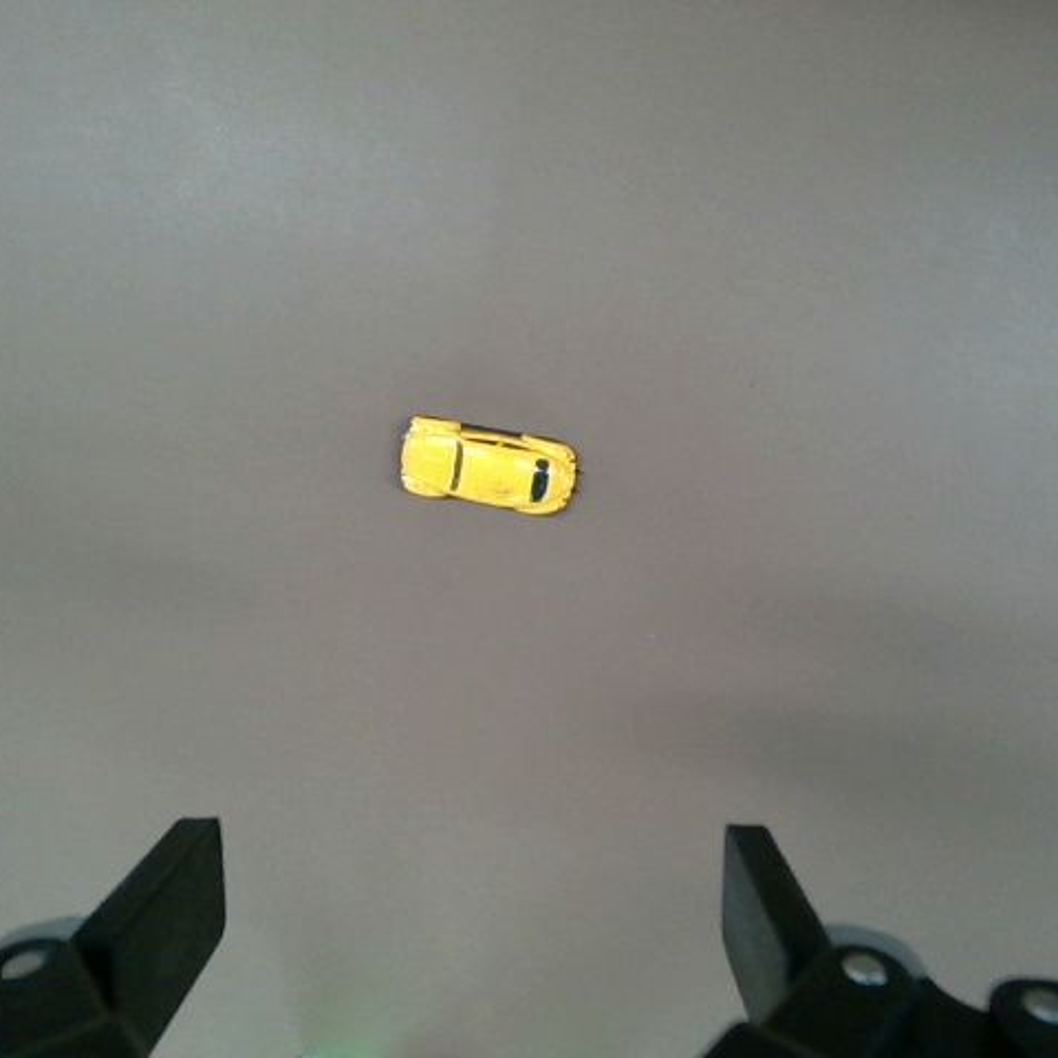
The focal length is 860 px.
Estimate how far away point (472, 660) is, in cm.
56.4
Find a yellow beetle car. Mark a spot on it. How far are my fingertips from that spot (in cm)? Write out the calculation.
Where the fingertips would meet: pixel (480, 842), depth ≈ 16.4 cm
Yellow beetle car: pixel (466, 461), depth ≈ 49.9 cm
Ahead = object depth − fingertip depth = 49.9 − 16.4 = 33.5 cm
Right of the fingertips ≈ -3.0 cm
Down from the fingertips ≈ -10.1 cm
Total distance = √(ahead² + right² + down²) = √(33.5² + (-3.0)² + (-10.1)²) = 35.1 cm
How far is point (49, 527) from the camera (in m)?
0.564
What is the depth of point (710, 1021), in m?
0.607
